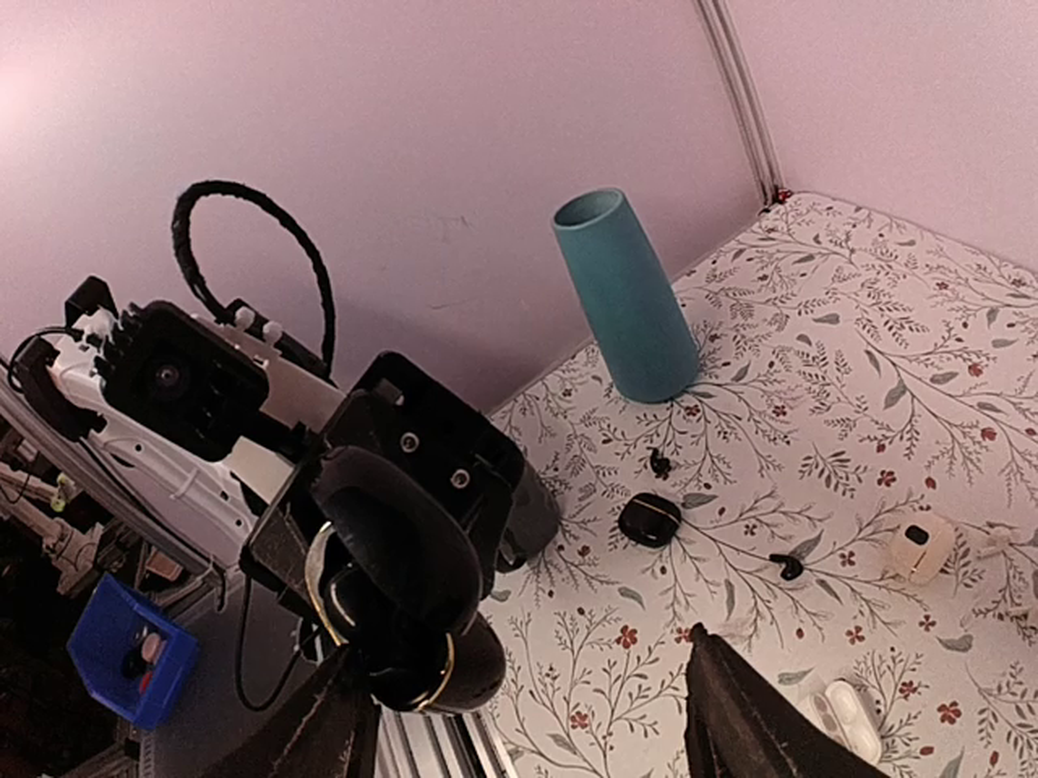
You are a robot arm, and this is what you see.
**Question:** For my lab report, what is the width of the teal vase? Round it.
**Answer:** My estimate is 3 in.

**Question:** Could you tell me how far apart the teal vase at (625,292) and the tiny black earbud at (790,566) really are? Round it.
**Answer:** I'd say 11 in.

